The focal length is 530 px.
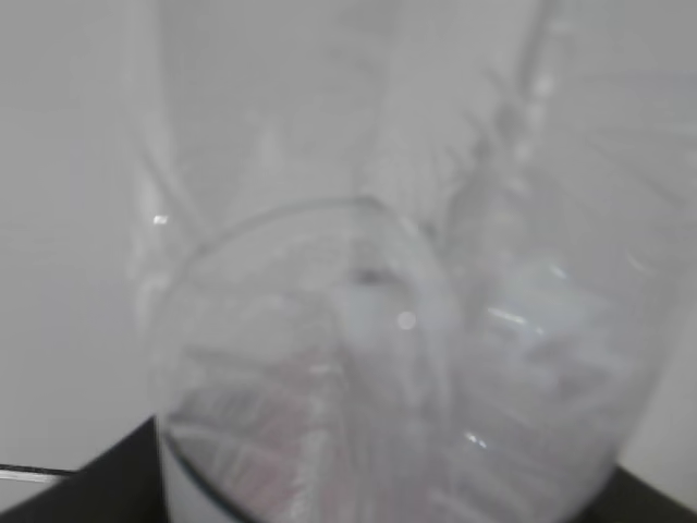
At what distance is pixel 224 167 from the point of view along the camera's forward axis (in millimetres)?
262

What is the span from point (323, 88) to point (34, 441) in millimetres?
214

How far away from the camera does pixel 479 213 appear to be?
279 millimetres

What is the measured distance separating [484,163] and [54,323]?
8.68 inches

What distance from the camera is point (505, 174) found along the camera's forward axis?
280 millimetres

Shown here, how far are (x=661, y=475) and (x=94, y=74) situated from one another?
320 mm

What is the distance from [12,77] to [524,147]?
0.812 feet

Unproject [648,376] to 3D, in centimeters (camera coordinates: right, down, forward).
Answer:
(14.3, 6.3, 25.8)

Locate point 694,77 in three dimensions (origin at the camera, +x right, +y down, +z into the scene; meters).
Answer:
(0.167, -0.080, 0.261)

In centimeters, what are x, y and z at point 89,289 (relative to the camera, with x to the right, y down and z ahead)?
(-11.8, 2.1, 24.6)

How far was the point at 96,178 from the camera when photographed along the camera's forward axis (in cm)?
24.7

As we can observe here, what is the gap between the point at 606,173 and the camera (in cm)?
27.8

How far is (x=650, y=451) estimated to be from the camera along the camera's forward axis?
26.0cm

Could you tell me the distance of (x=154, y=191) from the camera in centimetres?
24.8

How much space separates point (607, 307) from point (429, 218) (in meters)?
0.098

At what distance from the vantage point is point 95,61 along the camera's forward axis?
0.245 metres

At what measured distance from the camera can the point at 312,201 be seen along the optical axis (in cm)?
27.4

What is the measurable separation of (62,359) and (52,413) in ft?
0.081
